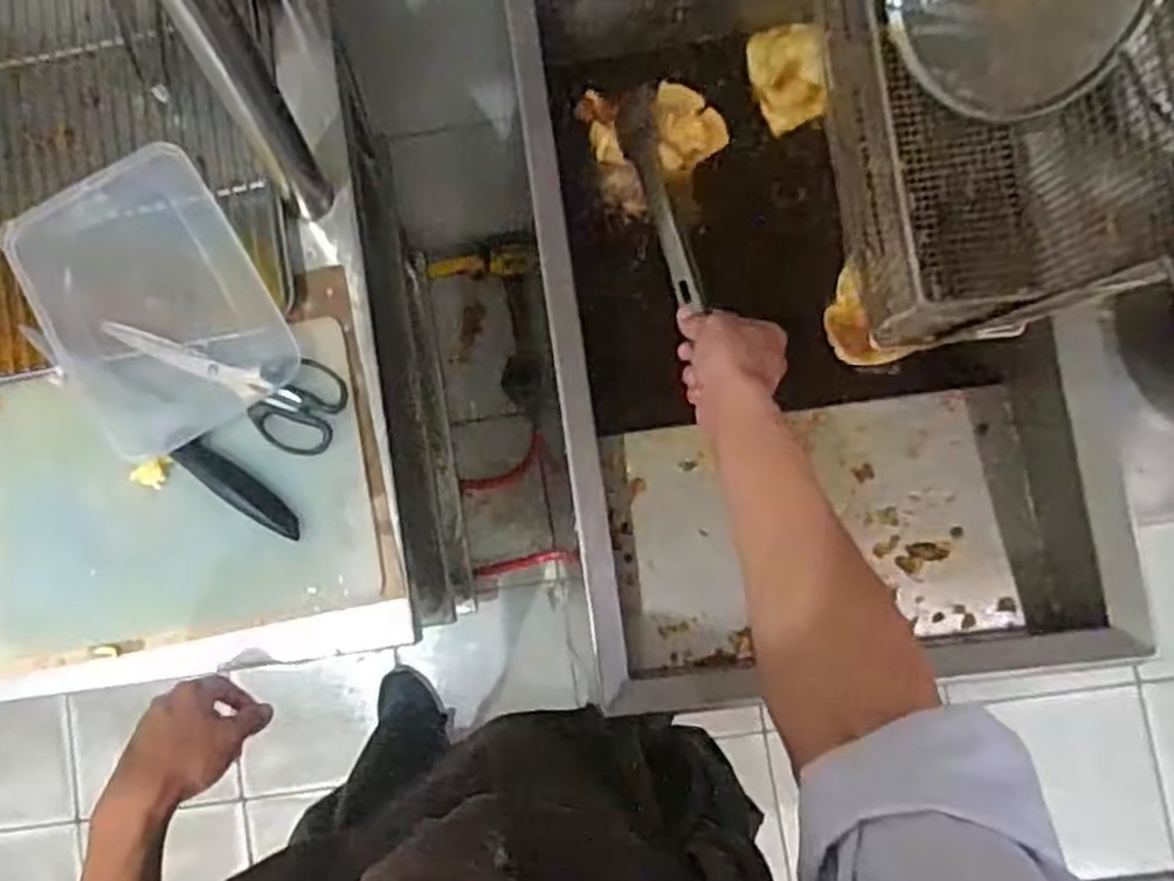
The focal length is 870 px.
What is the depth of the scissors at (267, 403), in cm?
69.7
